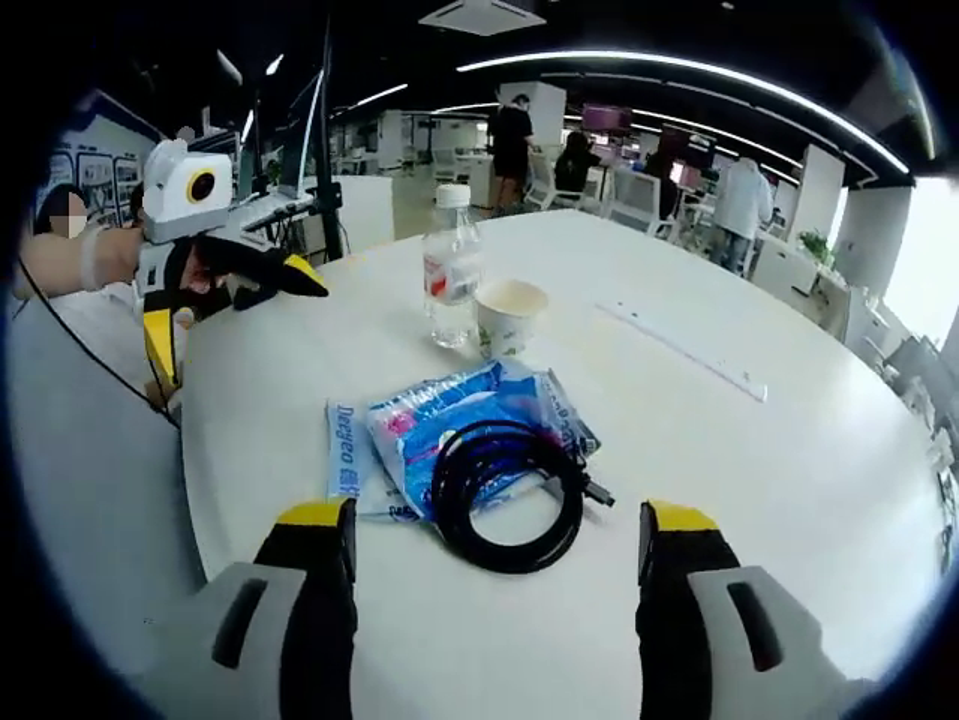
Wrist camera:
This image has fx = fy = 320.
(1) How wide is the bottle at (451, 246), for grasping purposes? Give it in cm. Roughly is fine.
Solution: 6 cm
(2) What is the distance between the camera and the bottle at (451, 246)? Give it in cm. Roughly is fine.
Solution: 28 cm
